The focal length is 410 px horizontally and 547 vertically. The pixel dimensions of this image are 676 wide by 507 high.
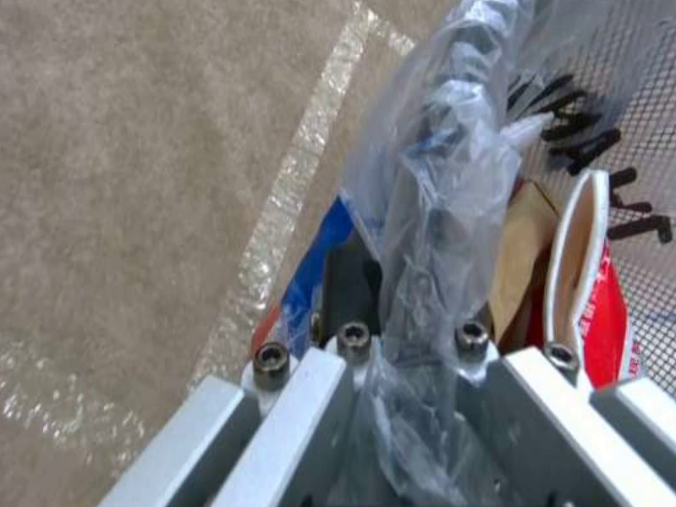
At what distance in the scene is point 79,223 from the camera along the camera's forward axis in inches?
16.75

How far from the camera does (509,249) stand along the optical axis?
162mm

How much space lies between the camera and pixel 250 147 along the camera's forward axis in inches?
20.93

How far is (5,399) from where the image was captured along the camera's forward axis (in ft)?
1.152

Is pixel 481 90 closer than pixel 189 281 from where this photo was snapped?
Yes

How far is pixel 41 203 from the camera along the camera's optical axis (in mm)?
420

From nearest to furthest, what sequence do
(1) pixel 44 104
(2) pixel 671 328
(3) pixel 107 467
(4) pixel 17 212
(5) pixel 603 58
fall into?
1. (5) pixel 603 58
2. (2) pixel 671 328
3. (3) pixel 107 467
4. (4) pixel 17 212
5. (1) pixel 44 104

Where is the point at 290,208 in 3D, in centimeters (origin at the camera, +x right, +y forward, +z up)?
(-5.9, 51.7, 4.3)

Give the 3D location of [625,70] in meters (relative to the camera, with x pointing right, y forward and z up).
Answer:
(0.109, 0.150, 0.052)

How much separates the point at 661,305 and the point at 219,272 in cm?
38.8

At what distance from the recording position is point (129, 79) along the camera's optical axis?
0.509m

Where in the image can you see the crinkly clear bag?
[442, 213]

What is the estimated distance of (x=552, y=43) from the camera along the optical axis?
0.135m

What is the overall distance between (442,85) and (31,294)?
0.426 meters

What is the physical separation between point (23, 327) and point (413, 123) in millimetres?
412

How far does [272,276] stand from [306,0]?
0.393 metres

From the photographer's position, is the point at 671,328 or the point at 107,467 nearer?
the point at 671,328

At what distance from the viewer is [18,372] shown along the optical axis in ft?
1.184
